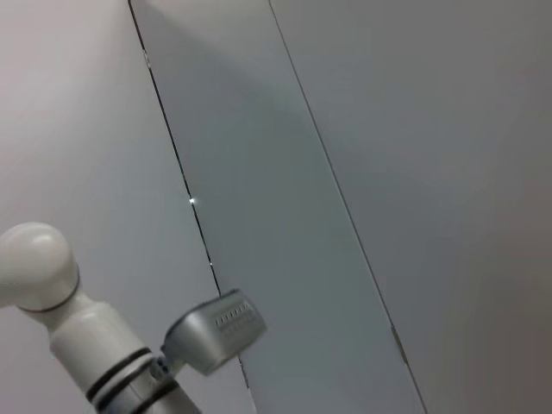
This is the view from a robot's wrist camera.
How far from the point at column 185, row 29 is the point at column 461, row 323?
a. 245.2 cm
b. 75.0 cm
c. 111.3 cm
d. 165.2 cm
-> b
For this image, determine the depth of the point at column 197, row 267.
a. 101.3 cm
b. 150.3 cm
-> a
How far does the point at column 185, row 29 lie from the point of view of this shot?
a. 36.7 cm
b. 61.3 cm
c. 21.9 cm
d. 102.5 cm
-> d
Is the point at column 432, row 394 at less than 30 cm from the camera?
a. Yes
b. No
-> b
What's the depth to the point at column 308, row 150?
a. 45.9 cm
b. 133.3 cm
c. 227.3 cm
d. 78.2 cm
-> d
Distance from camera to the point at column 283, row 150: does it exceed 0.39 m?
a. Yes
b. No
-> a
